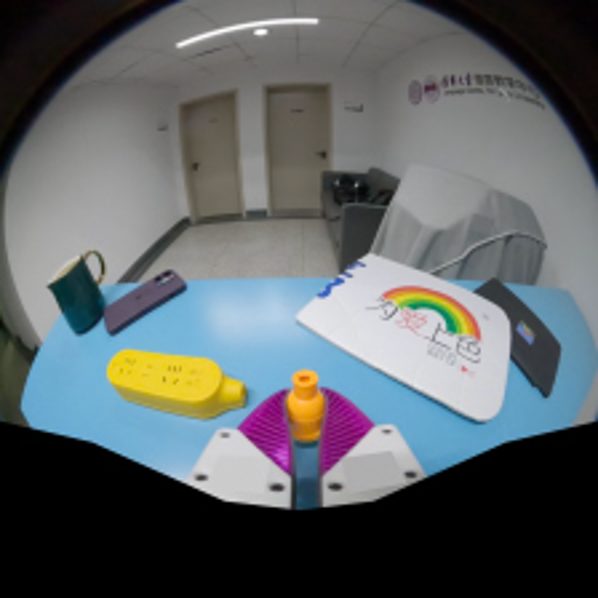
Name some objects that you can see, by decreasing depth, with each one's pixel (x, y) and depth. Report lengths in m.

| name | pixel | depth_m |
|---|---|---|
| black bag | [361, 190] | 2.254 |
| black bag | [343, 188] | 2.243 |
| black bag | [383, 198] | 1.817 |
| dark gray sofa | [353, 228] | 1.492 |
| purple smartphone | [164, 286] | 0.346 |
| white rainbow board | [441, 340] | 0.245 |
| yellow power strip | [153, 380] | 0.184 |

